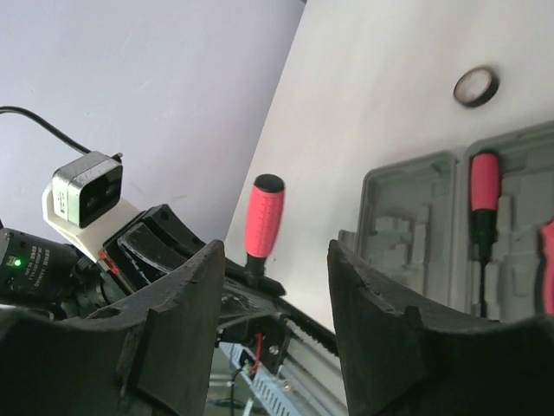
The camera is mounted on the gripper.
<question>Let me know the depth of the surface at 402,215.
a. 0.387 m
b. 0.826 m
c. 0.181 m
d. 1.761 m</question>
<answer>a. 0.387 m</answer>
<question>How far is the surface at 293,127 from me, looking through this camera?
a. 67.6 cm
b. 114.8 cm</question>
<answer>a. 67.6 cm</answer>
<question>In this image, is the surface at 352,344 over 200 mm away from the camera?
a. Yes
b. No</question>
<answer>b. No</answer>
